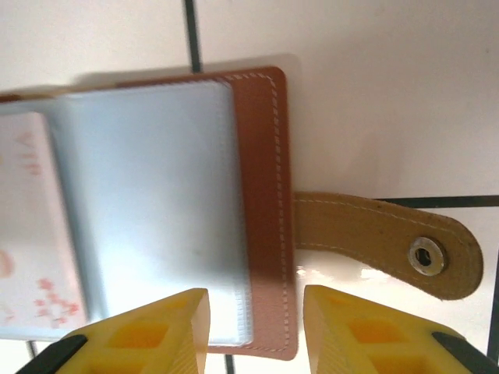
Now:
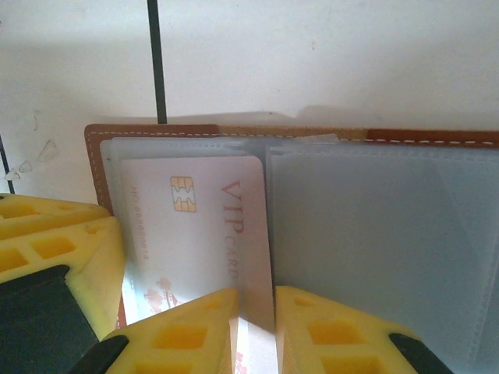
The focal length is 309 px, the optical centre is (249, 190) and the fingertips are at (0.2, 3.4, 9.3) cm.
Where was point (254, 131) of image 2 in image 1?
[42, 96]
